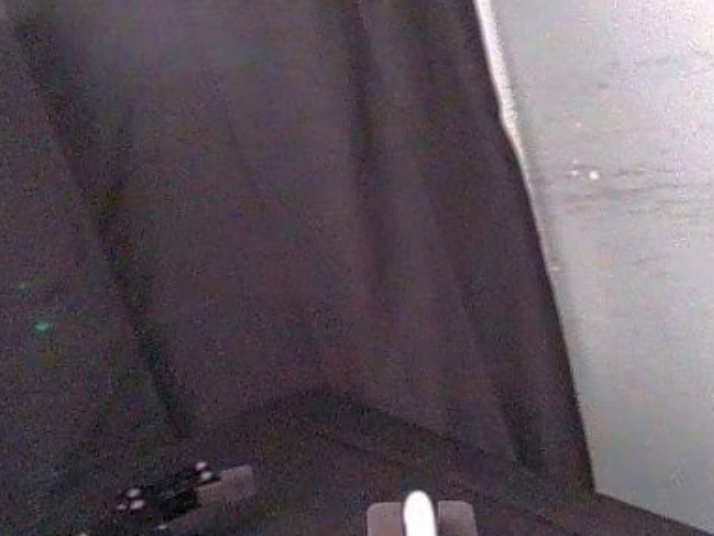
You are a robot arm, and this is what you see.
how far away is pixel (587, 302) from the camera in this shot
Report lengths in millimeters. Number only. 906
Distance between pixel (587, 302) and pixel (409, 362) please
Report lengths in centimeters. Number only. 23.7
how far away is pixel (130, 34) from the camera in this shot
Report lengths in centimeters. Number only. 80.0
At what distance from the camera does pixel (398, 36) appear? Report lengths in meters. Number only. 0.875
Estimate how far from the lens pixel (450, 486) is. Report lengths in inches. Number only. 23.6
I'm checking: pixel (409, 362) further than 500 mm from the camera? Yes
